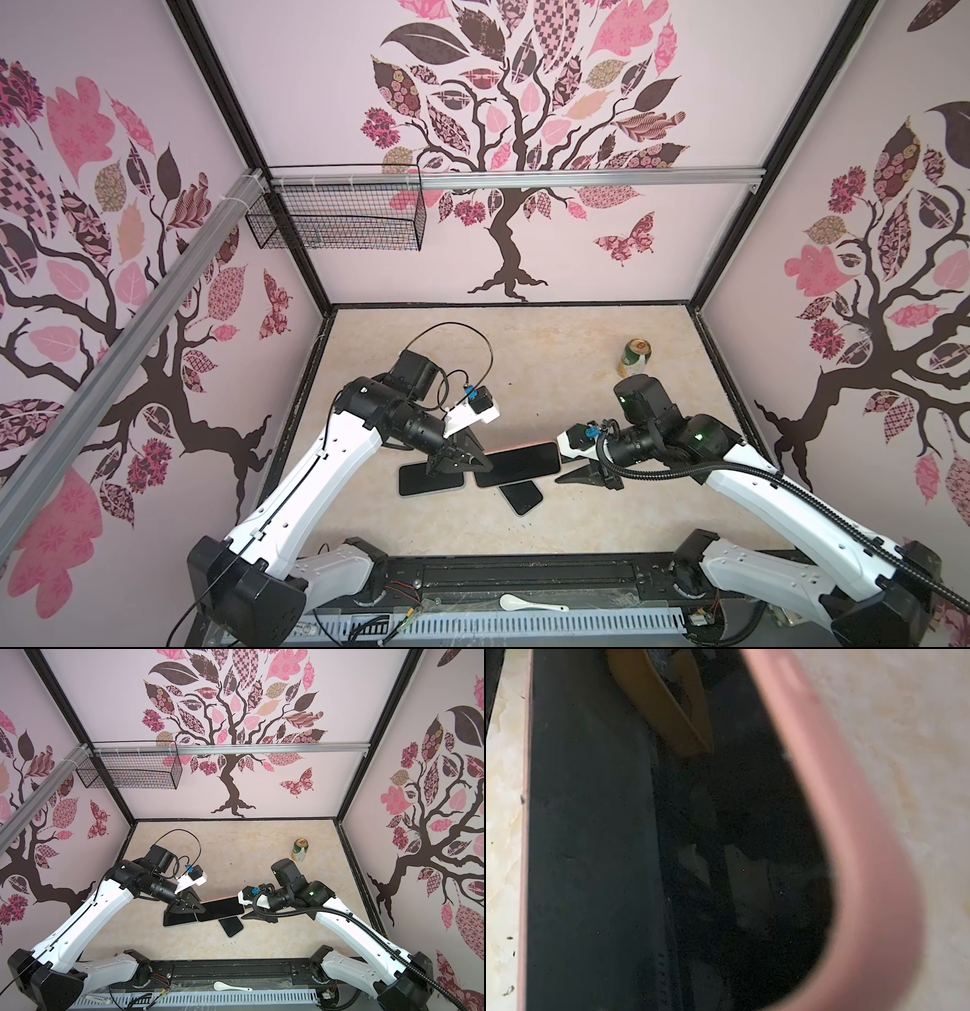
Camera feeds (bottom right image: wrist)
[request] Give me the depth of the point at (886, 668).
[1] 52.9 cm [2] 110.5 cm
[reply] 1
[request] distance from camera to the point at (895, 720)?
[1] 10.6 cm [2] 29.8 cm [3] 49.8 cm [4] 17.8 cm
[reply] 3
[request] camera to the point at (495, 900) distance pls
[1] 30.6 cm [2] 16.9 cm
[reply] 1
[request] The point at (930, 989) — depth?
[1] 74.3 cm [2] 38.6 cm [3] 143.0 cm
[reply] 2
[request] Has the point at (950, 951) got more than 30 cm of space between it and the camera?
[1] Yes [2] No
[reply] 1
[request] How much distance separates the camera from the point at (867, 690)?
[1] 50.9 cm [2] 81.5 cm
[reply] 1
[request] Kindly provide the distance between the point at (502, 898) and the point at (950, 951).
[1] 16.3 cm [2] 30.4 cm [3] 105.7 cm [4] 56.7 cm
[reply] 2
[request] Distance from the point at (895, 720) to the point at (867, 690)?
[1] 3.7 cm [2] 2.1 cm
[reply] 1
